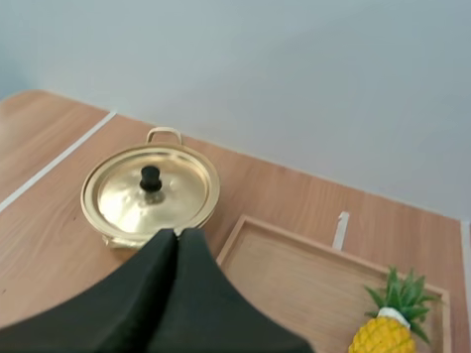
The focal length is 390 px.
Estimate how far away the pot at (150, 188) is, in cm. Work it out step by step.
True size: about 16.0 cm
Edges: (97, 229), (207, 157)
Size in the image = sqrt((207 - 97)^2 + (229 - 157)^2) = 131 px
Depth = focal length * true size / size in the image = 390 * 16.0 / 131 = 47.6 cm
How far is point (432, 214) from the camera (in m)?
0.531
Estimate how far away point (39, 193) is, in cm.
52.9
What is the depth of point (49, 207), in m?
0.511
